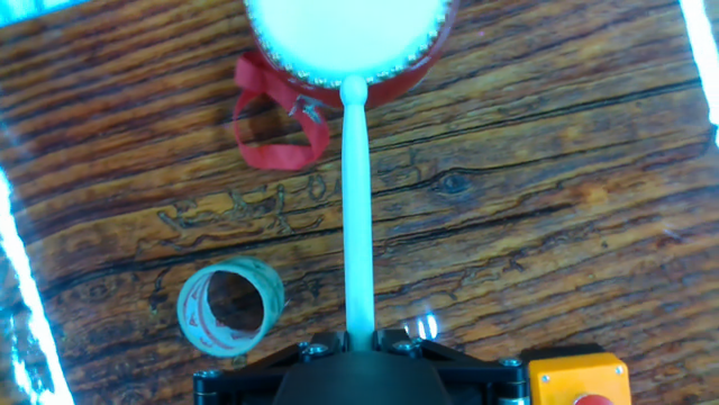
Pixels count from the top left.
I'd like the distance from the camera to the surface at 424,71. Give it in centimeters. About 44.6 centimeters.
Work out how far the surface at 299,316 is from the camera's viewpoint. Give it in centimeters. The depth is 53.2 centimeters.
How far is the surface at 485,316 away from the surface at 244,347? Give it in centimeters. Best guess: 24.2 centimeters.
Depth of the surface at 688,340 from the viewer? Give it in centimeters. The depth is 50.6 centimeters.
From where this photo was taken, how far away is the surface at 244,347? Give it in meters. Depth: 0.482 meters.
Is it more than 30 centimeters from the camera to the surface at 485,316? yes
